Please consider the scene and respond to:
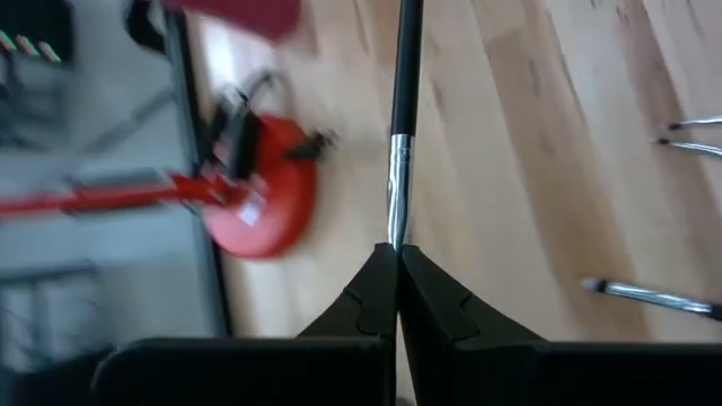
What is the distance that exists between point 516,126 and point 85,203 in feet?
1.068

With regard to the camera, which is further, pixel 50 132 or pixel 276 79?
pixel 50 132

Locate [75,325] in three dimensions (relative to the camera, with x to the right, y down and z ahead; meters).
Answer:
(-1.954, 0.806, 2.448)

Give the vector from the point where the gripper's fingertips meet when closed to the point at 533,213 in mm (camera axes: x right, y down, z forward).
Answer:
(100, -14, 128)

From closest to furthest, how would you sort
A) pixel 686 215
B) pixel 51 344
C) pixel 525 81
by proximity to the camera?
pixel 686 215 < pixel 525 81 < pixel 51 344

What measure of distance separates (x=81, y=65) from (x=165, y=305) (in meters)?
1.891

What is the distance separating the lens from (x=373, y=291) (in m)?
0.076

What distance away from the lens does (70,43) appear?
2.627 metres

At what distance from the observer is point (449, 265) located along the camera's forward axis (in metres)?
0.269

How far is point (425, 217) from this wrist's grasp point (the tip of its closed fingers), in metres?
0.173

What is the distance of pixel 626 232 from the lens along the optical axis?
210 millimetres

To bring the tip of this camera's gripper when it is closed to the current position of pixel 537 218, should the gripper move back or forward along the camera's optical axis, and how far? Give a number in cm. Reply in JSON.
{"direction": "forward", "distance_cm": 12.6}

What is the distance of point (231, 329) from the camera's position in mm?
402

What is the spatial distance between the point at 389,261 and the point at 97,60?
3.145m

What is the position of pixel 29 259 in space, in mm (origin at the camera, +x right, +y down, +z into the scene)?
(-2908, 467, 3153)

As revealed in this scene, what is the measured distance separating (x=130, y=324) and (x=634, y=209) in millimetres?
2679

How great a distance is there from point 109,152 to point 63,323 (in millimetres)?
1191

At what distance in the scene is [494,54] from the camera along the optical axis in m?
0.249

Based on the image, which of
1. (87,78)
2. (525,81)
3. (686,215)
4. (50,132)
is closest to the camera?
(686,215)

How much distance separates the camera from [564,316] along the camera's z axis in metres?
0.228

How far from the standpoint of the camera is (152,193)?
0.969ft

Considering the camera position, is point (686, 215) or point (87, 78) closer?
point (686, 215)

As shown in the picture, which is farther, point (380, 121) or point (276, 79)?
point (276, 79)

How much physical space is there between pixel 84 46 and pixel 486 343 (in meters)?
3.405

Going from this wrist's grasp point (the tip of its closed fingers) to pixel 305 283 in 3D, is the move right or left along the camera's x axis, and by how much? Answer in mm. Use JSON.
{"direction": "left", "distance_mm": 65}

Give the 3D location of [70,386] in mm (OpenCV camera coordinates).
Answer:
(-1627, 999, 2008)

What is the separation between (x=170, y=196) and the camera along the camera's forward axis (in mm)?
299
